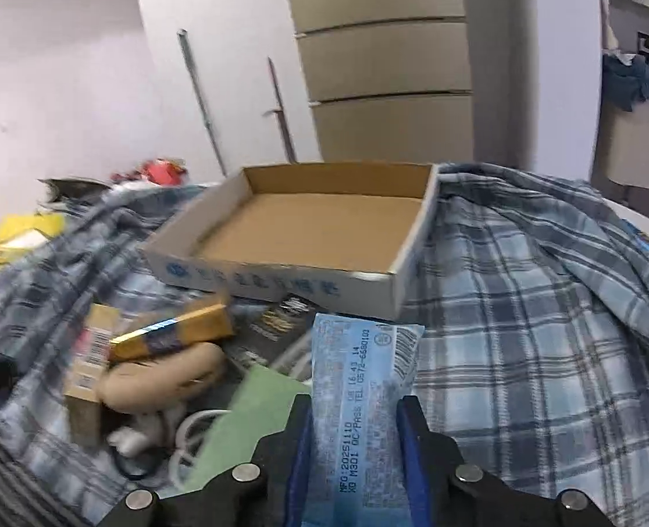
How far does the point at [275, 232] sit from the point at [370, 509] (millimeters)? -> about 291mm
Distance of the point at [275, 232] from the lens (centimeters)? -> about 34.9cm
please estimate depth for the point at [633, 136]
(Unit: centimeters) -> about 88.7cm
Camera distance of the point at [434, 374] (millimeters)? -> about 189mm
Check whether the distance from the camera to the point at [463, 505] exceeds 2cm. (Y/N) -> Y
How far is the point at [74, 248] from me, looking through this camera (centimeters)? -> about 40.9cm
